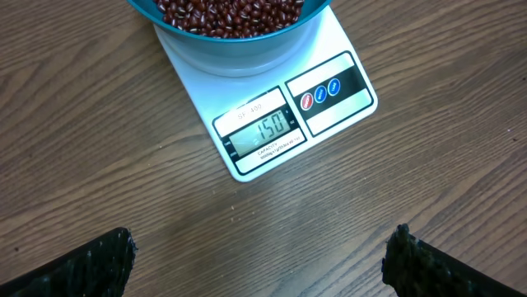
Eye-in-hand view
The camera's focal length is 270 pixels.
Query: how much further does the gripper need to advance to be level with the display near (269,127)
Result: 150 millimeters.
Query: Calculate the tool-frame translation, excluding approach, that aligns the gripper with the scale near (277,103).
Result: 12 millimeters right / 4 millimeters up.
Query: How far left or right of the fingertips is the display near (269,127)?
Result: 5 millimeters right.
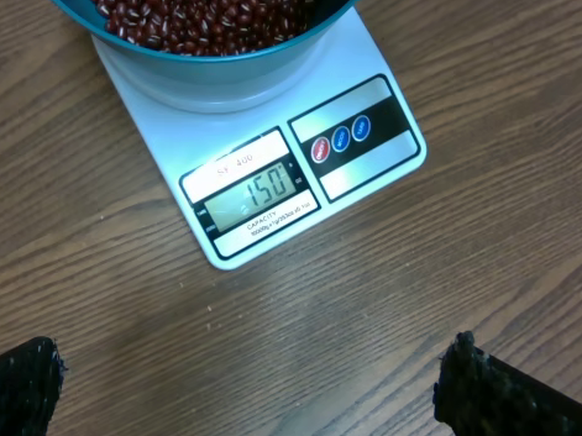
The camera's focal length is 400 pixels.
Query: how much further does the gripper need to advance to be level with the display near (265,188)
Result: 150 millimeters.
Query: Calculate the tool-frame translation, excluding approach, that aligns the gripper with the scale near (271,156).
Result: 9 millimeters right / 2 millimeters up.
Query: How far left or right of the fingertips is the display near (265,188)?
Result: 5 millimeters right.
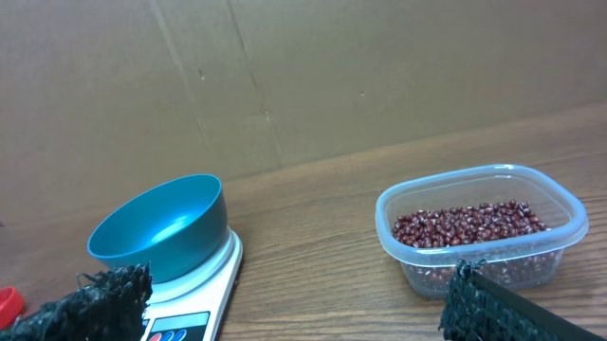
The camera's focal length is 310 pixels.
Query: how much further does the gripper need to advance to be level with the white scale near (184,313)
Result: 161 millimeters.
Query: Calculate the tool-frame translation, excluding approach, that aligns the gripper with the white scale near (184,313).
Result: 125 millimeters left / 204 millimeters down.
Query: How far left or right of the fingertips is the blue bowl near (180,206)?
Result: 181 millimeters left.
